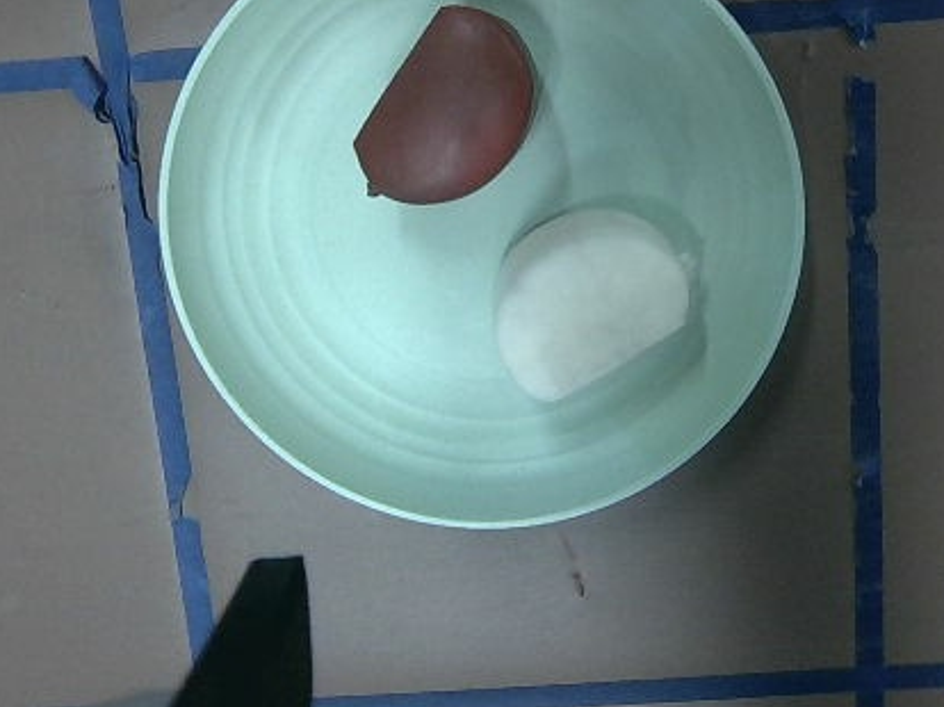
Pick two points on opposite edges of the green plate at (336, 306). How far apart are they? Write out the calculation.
Real size ≈ 19.9 cm
Edge pixels: (160, 212), (801, 212)
Apparent size = 801 - 160 = 641 px
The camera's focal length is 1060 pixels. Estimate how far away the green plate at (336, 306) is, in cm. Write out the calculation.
Depth = focal length * real size / apparent size = 1060 * 19.9 / 641 = 32.9 cm
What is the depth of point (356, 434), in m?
0.355
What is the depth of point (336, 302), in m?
0.354
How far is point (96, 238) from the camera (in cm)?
35.9
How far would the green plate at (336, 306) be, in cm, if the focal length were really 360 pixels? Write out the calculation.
Depth = focal length * real size / apparent size = 360 * 19.9 / 641 = 11.2 cm
